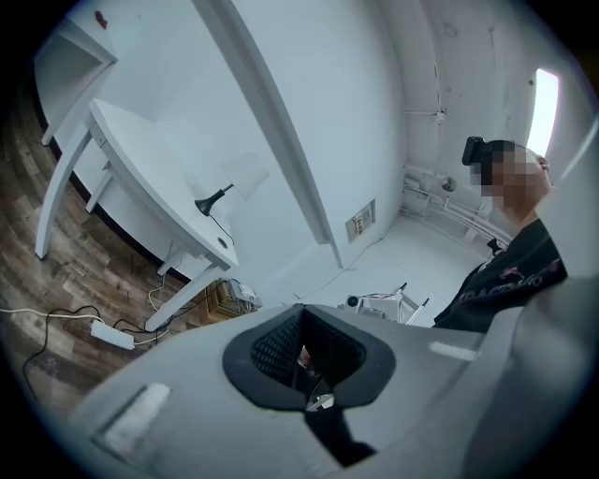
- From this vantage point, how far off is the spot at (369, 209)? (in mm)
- Approx. 1747 mm.
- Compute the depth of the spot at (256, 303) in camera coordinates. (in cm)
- Approx. 130.3 cm.
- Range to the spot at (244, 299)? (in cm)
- Approx. 115.5 cm.
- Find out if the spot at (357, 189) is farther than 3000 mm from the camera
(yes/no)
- No.
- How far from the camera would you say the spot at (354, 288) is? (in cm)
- Approx. 187.9 cm.
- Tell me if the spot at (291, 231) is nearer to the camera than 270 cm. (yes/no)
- Yes.
